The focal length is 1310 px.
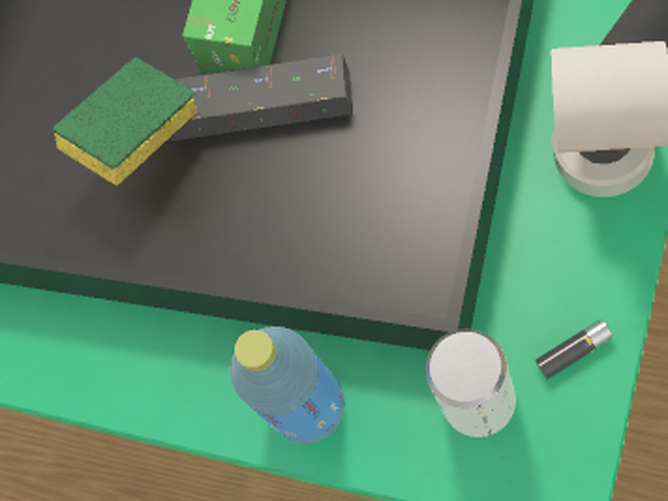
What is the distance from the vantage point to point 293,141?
128.7 centimetres

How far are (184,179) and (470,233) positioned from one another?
1.022 ft

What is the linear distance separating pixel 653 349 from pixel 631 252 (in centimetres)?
61.4

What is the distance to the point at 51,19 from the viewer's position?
1.391 m

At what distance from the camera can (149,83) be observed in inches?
49.38

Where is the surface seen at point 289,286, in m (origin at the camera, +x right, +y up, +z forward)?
(-0.041, -0.033, 1.236)

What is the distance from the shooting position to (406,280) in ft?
3.985

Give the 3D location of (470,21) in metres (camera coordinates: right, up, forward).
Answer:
(0.135, 0.228, 1.295)

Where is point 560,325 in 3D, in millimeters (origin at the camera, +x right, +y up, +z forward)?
(205, -68, 1174)

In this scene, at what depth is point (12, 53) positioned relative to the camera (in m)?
1.386

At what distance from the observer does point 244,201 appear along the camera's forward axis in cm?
127.5

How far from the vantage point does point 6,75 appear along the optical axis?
54.24 inches

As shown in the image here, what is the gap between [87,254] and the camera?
4.228 feet

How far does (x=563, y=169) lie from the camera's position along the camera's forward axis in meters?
1.194
